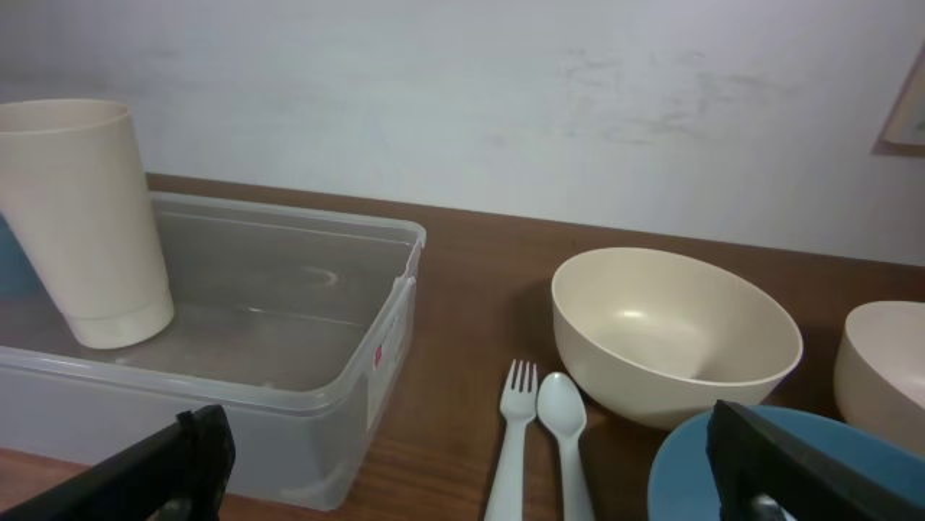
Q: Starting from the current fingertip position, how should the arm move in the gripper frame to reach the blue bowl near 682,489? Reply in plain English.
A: Getting the fingertips onto the blue bowl near 682,489 requires moving 0.109m to the right, 0.126m down and 0.089m forward.
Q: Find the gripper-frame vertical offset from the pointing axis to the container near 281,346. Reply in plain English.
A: For the arm to point straight at the container near 281,346, its up/down shift in the tool frame is 0.148m down.
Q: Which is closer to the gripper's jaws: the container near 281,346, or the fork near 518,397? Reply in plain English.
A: In the comparison of the container near 281,346 and the fork near 518,397, the gripper's nearest is the fork.
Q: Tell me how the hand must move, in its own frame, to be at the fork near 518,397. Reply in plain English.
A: In the end effector's own frame, reaching the fork near 518,397 takes a move of 0.041m to the right, 0.154m down and 0.188m forward.
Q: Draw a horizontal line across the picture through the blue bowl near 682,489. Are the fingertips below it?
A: No.
